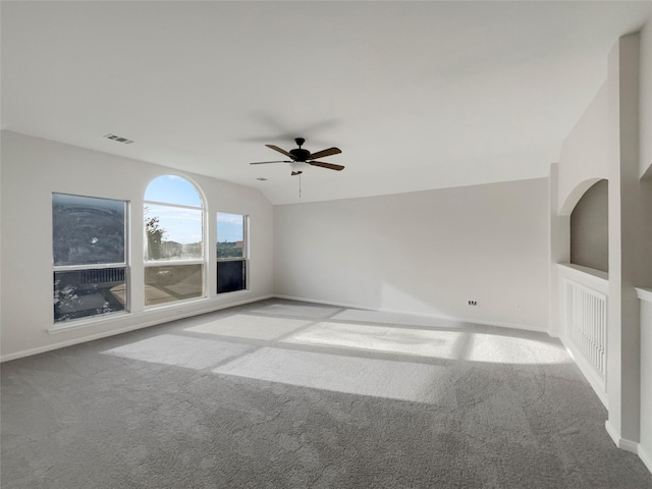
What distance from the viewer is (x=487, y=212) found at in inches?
201

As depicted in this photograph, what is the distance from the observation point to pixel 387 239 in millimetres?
6109

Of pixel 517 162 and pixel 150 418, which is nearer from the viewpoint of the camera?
pixel 150 418

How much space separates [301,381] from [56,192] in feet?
13.7

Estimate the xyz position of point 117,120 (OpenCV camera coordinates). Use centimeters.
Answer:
(-234, -139, 323)

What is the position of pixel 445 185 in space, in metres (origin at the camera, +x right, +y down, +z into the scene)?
(2.25, -1.10, 5.40)

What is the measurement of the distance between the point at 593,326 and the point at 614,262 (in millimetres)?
1291

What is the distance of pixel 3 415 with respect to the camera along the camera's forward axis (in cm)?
242

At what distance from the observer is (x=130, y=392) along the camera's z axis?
2764 millimetres

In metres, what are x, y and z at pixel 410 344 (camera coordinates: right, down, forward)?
(1.19, 1.42, 4.08)

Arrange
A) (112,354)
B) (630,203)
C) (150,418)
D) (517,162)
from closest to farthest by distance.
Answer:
1. (630,203)
2. (150,418)
3. (112,354)
4. (517,162)

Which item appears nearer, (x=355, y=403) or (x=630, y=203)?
(x=630, y=203)

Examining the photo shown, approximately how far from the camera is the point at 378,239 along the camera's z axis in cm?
623

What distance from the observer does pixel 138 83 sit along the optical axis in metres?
2.46

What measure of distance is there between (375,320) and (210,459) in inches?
153

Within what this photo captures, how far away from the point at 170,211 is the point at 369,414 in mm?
4947

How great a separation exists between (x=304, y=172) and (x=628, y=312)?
4638 mm

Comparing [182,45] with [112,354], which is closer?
[182,45]

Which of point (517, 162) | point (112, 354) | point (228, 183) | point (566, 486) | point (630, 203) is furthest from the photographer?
point (228, 183)

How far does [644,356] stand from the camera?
1.94 meters

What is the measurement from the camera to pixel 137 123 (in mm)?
3322

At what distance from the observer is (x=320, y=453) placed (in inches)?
77.1

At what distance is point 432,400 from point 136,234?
16.3 ft
